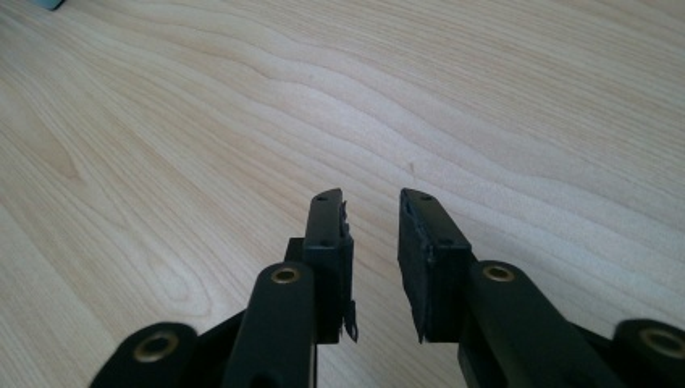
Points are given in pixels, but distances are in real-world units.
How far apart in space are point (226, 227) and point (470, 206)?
0.360 ft

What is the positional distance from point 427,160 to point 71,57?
247 millimetres

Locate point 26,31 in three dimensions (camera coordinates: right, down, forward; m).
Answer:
(-0.232, -0.119, 0.257)

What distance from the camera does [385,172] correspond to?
6.27 inches

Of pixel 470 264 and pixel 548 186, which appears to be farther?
pixel 548 186

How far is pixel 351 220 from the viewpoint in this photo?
0.154 meters

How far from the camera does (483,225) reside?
5.60 inches

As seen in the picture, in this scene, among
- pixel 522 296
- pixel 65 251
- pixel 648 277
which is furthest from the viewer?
pixel 65 251

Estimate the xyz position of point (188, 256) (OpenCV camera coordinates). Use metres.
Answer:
(-0.072, 0.029, 0.164)

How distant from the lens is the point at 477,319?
0.064 meters

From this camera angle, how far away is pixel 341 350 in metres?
0.136

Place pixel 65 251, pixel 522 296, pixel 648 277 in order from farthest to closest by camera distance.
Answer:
pixel 65 251 → pixel 648 277 → pixel 522 296

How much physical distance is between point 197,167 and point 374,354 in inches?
4.89

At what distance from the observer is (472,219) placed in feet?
0.473

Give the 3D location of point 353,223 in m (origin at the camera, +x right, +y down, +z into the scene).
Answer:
(0.005, 0.013, 0.153)

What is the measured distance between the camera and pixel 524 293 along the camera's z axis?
0.063 m

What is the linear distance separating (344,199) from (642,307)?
11.6 cm

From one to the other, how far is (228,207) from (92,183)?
0.087 m

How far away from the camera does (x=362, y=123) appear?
6.72 inches

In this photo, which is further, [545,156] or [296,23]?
[296,23]

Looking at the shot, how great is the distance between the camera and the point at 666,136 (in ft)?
0.459

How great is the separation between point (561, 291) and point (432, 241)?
8.6 cm

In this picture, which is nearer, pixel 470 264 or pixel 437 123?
pixel 470 264
